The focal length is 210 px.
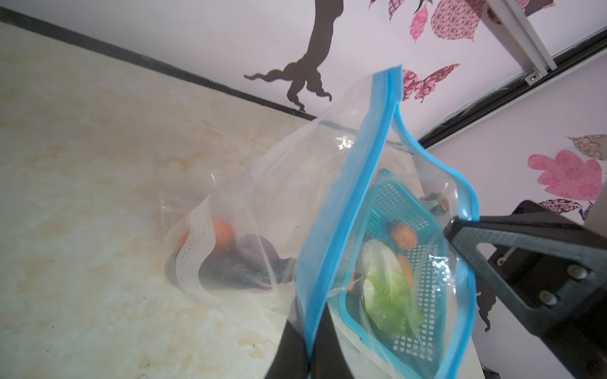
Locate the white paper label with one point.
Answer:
(193, 249)

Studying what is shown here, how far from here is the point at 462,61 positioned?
57.9 centimetres

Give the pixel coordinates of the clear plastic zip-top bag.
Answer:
(295,164)

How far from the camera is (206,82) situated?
489 mm

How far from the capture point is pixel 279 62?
0.500m

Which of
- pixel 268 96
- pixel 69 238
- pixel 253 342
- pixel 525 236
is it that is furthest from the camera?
pixel 268 96

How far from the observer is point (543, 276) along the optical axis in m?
0.136

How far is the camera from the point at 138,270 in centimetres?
30.0

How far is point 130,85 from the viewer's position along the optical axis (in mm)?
388

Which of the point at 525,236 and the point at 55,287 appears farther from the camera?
the point at 55,287

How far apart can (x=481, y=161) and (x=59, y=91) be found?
1.054 metres

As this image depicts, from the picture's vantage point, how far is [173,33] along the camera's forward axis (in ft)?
1.347

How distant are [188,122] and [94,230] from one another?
22.3 cm

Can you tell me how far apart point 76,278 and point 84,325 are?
5.4 cm

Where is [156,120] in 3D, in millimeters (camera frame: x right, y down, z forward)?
(-278, -104, 389)

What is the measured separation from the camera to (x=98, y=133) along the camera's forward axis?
1.101 feet

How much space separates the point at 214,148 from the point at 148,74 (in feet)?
0.600

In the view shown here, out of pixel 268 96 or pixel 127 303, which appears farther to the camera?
pixel 268 96

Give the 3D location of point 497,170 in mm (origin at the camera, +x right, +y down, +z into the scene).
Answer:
(612, -30, 679)
